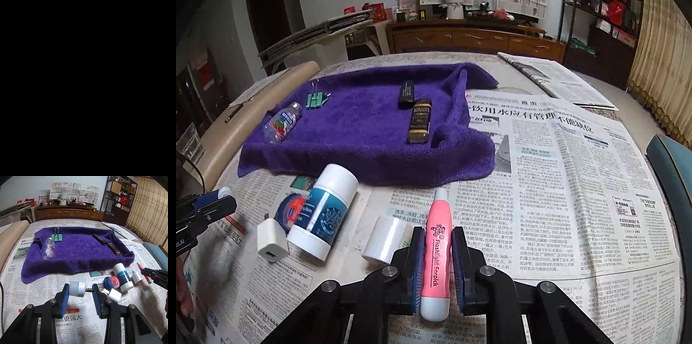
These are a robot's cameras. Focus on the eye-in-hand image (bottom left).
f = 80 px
Would you say the small white round plug at column 77, row 289 or pixel column 87, row 206 is farther from the camera? -> pixel column 87, row 206
What's the distance to pixel column 74, row 318 from the camera position, in cm? Just the number. -> 12.2
Could you check if the green binder clip at column 56, row 237 is closer to the camera than 50cm? (yes/no) -> yes
What is the distance between the camera and pixel column 78, row 324, in cm? Just the number. -> 11.5
